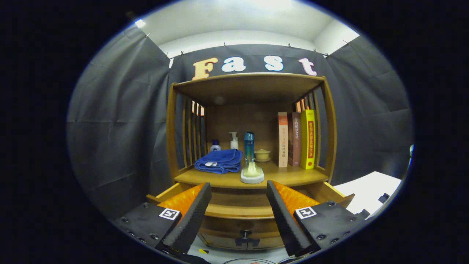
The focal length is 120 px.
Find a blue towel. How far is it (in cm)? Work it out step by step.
Pixel: (227, 158)
Opposite edges: (194, 165), (241, 159)
Span in the image = sqrt((241 - 194)**2 + (165 - 159)**2) = 47 px
Physical span ~ 20.4 cm
Distance = focal length * physical span / span in the image = 120 * 20.4 / 47 = 52.1 cm
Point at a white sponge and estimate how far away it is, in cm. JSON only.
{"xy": [248, 180], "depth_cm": 35.3}
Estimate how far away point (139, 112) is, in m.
0.746
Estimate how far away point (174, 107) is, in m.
0.412
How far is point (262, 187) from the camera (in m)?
0.334
